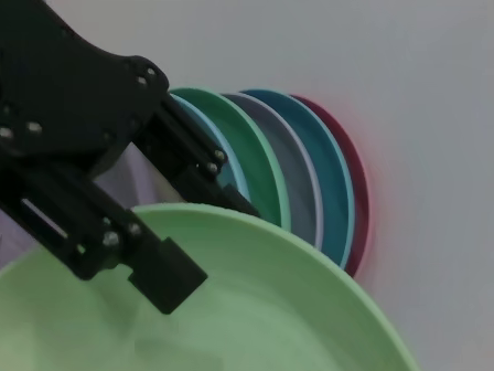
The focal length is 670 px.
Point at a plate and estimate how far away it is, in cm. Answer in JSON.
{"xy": [293, 158], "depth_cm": 46.4}
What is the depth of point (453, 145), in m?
0.476
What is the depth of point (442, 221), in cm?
48.6
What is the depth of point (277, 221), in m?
0.423
